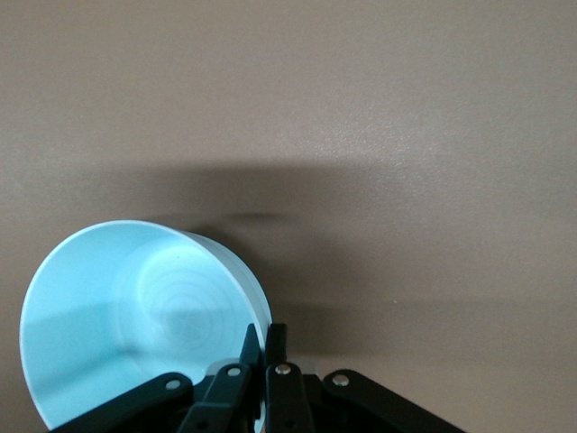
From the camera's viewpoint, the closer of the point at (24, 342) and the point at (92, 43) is the point at (24, 342).
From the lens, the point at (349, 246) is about 19 cm away.
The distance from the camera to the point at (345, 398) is 10 cm.
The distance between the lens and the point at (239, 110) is 18 cm.
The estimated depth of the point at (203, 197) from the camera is 19 cm.
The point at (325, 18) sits 17 cm from the camera.
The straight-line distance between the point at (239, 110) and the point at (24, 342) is 14 cm.
